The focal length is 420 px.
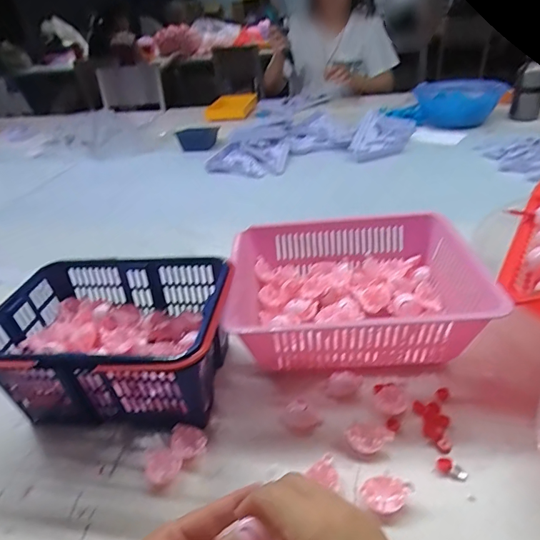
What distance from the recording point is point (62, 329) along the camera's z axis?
44.0 centimetres

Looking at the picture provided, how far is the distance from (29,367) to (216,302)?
16.7 cm

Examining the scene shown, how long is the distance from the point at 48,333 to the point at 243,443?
23.4cm

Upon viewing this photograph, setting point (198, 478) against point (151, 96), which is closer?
point (198, 478)

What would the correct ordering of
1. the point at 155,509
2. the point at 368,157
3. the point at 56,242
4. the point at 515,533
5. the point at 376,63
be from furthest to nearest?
the point at 376,63 > the point at 56,242 > the point at 368,157 > the point at 155,509 > the point at 515,533

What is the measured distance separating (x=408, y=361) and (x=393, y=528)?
0.16 meters

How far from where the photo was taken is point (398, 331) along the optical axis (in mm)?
396

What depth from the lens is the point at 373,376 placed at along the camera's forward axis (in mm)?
446

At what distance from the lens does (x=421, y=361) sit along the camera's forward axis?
1.418 feet

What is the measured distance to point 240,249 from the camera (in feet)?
1.76

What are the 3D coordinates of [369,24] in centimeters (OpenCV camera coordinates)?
(37.8, -93.0, 159.1)

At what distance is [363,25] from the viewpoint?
1600 millimetres

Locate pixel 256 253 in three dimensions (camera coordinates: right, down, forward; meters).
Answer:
(-0.018, -0.021, 0.559)

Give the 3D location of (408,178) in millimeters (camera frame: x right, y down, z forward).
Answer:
(340, -224, 1034)

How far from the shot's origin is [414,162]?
101.9 centimetres

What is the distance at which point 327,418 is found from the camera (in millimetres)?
414

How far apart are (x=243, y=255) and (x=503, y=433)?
1.110 ft

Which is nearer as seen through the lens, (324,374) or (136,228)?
(324,374)

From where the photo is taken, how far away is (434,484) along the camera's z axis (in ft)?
1.14

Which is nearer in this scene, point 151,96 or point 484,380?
point 484,380

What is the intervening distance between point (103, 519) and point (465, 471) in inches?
11.95

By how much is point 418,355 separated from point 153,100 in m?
2.24

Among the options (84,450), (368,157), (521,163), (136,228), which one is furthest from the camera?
(136,228)
